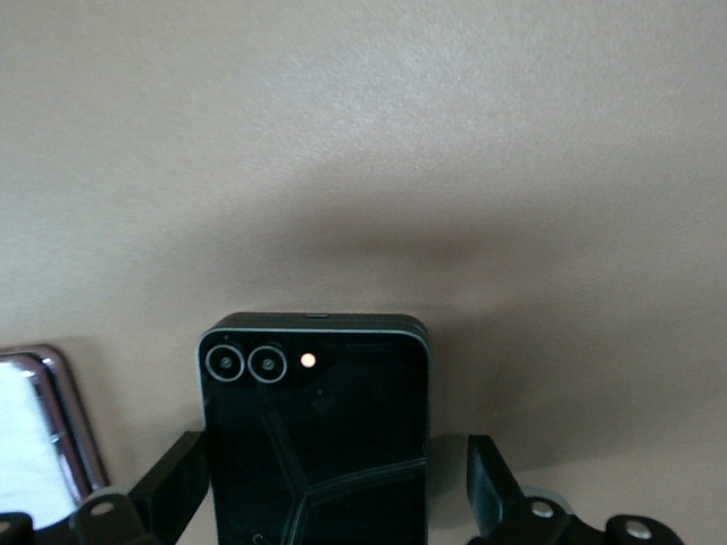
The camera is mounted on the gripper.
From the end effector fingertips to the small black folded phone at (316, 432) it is 33 mm.
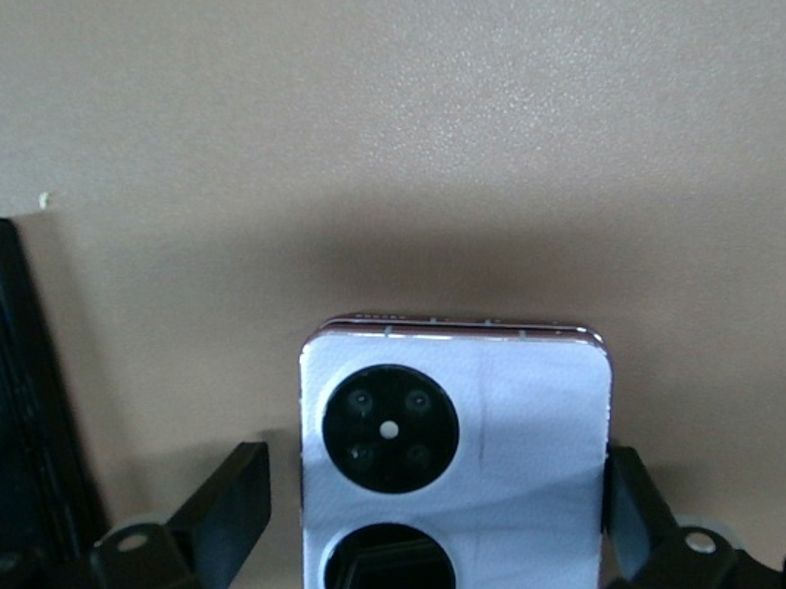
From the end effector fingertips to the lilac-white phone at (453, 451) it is 33 mm.
